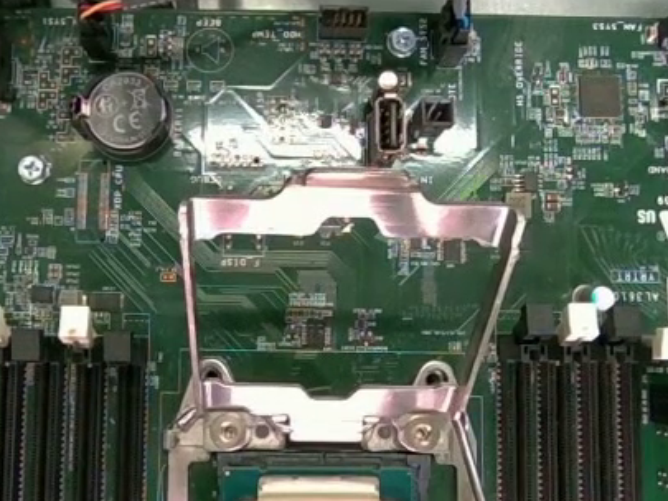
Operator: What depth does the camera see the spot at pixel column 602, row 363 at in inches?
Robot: About 6.4 in
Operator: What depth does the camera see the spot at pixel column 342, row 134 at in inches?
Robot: About 6.8 in
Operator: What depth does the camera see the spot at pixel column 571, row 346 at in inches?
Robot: About 6.3 in
